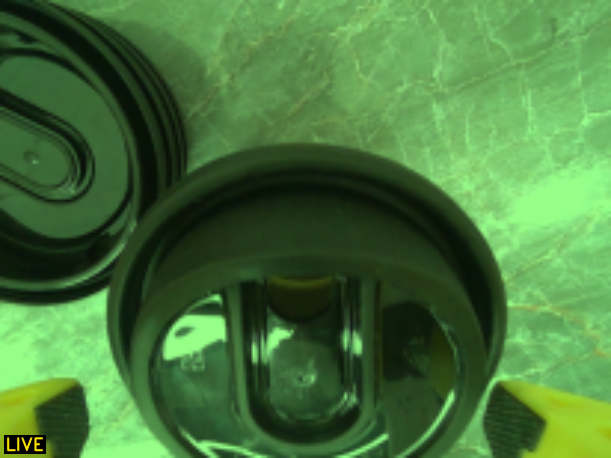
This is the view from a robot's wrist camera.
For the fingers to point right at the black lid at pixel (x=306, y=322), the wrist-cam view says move up.
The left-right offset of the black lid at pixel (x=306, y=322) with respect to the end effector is 4 mm right.
